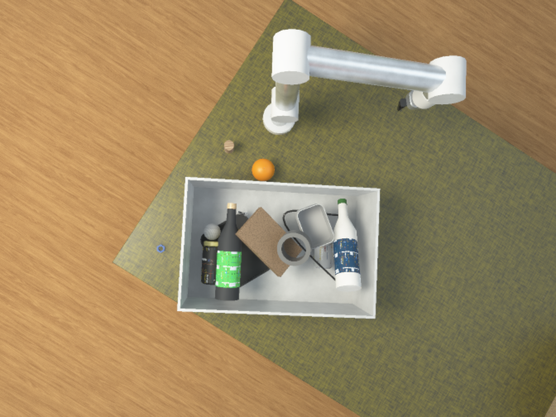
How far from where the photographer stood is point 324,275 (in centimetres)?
150.3

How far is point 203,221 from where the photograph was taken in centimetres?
146.3

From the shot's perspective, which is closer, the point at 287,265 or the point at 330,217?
the point at 287,265

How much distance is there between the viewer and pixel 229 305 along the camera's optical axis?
132.4 cm

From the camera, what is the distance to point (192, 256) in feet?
4.765

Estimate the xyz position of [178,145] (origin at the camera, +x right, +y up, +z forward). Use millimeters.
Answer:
(-518, 328, 2148)

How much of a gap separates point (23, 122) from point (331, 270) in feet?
5.617

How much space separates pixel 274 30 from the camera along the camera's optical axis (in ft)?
5.018

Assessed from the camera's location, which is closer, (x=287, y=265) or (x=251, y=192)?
(x=287, y=265)

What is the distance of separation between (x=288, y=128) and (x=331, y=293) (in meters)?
0.605

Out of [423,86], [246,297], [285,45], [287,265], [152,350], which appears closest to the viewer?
[285,45]

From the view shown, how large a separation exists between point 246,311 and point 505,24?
2.218 meters

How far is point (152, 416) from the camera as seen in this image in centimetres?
206.6

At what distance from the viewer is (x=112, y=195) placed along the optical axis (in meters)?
2.097

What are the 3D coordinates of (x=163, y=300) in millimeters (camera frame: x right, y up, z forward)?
(-583, -468, 2100)

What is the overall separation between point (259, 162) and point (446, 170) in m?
0.701

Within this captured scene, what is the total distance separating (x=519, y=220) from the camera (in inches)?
62.98
